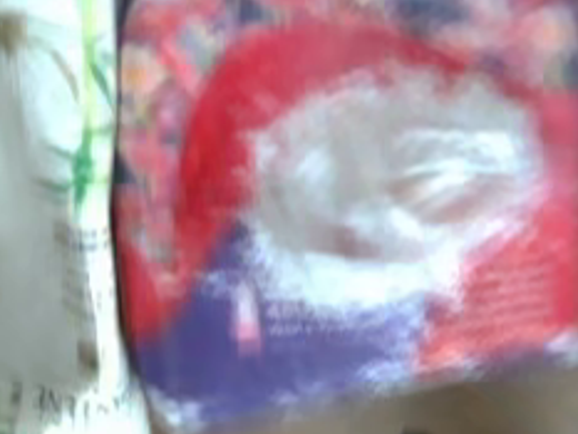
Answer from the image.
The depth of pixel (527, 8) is 22.2 cm.
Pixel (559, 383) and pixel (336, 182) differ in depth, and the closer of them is pixel (336, 182).
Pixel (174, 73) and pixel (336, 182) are 4.8 cm apart.
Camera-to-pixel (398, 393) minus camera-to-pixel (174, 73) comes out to 11.3 cm.
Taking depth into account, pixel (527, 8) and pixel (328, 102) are 6.2 cm apart.
